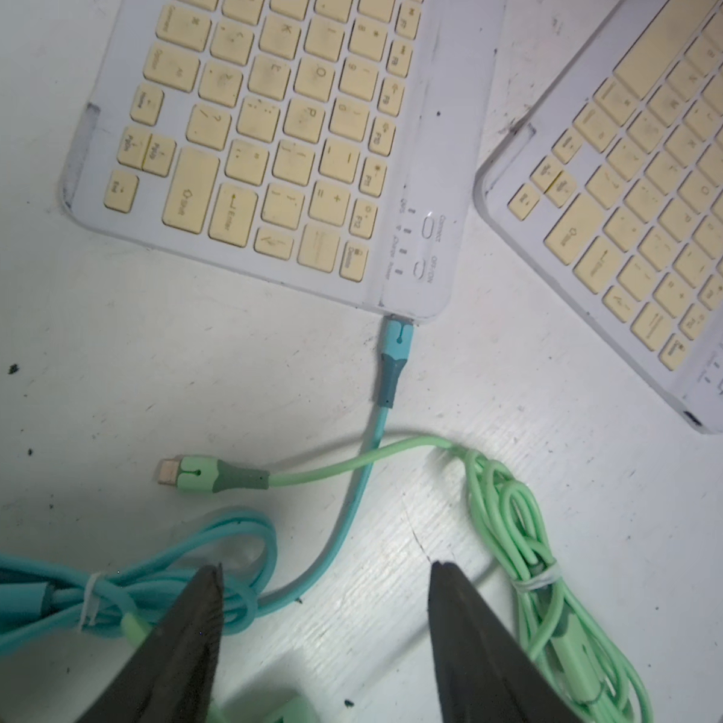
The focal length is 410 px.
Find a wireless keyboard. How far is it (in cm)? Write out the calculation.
Location: (276, 149)
Edge pixels: (95, 88), (476, 163)
Size in the image = sqrt((476 - 95)^2 + (163 - 88)^2) = 388 px
Real size ≈ 15.0 cm
Distance = focal length * real size / size in the image = 410 * 15.0 / 388 = 15.9 cm
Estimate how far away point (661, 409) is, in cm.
17.4
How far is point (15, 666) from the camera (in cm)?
13.2
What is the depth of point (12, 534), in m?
0.136
